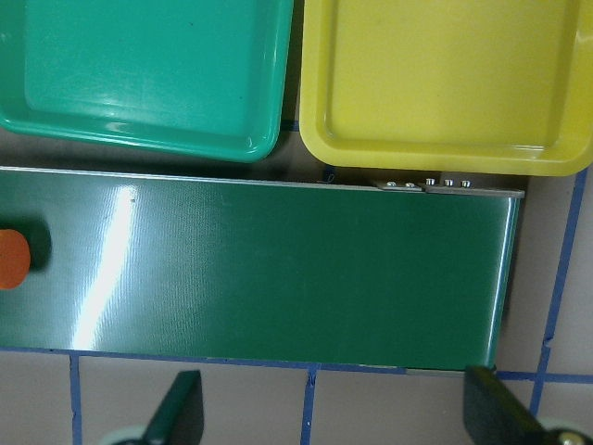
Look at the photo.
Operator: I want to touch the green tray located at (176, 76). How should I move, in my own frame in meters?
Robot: Left: 0.122 m, up: 0.167 m and forward: 0.239 m.
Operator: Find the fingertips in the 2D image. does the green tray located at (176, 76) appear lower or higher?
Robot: Higher.
